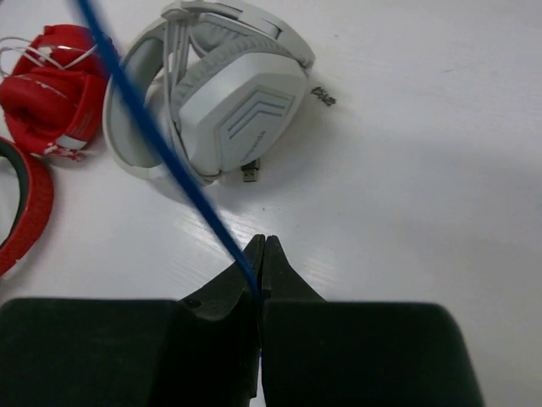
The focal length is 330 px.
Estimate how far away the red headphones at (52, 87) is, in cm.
34.0
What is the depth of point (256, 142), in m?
0.261
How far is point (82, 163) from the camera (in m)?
0.368
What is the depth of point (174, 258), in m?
0.307
